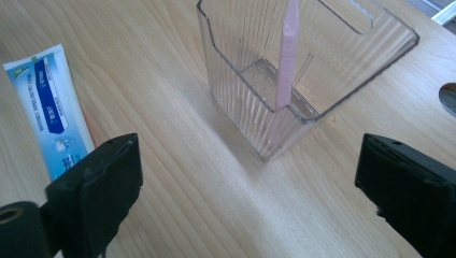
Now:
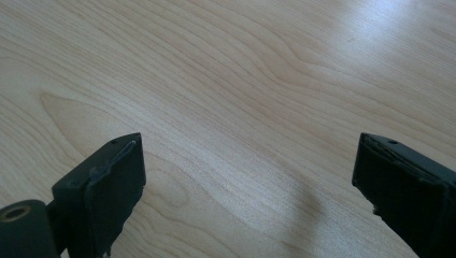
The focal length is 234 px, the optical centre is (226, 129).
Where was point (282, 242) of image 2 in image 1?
out of view
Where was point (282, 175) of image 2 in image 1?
out of view
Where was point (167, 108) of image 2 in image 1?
out of view
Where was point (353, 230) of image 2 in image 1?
out of view
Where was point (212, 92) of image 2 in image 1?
out of view
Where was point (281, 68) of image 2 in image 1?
out of view
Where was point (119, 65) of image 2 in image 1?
out of view
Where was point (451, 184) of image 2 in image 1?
on the gripper
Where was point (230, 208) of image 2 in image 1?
out of view
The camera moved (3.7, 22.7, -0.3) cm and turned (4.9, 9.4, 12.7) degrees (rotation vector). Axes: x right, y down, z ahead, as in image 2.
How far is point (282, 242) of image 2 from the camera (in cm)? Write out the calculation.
In image 1: out of view, so can't triangulate
Estimated depth ≈ 10.6 cm
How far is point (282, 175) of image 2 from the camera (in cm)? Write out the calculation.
In image 1: out of view, so can't triangulate
Estimated depth ≈ 12.0 cm
